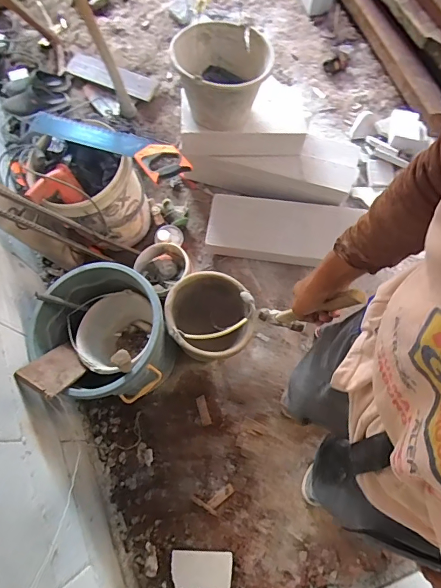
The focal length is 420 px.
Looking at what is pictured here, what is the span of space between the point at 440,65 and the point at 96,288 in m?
1.675

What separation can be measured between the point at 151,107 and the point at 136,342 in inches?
40.59

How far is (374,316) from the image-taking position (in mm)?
416

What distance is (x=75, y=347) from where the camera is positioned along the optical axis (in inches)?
46.92

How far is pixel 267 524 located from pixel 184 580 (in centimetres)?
28.3

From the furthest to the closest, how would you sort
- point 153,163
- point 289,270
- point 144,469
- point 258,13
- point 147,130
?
point 258,13, point 147,130, point 289,270, point 144,469, point 153,163

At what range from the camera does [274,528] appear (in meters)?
1.257

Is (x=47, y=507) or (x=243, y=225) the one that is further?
(x=243, y=225)

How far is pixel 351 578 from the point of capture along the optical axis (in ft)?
3.950

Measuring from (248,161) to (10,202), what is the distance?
0.751 metres

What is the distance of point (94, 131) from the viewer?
129.0 centimetres

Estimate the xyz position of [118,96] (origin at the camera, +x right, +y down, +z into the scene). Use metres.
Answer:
(-0.405, -0.785, 1.663)

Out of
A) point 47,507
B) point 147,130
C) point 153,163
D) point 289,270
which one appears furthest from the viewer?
point 147,130

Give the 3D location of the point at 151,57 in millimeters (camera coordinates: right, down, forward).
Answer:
(-304, -1034, 1829)

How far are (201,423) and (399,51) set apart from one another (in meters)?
1.753

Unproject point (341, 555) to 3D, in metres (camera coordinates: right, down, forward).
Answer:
(0.359, 0.776, 1.237)

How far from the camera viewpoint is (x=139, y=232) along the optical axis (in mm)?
1507

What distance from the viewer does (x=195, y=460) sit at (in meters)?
1.349

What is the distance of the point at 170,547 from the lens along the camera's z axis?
1.257 meters

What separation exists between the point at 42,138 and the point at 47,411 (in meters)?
0.836

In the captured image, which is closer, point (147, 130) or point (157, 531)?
point (157, 531)

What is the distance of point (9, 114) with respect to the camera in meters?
1.667

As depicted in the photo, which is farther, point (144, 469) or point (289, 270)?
point (289, 270)
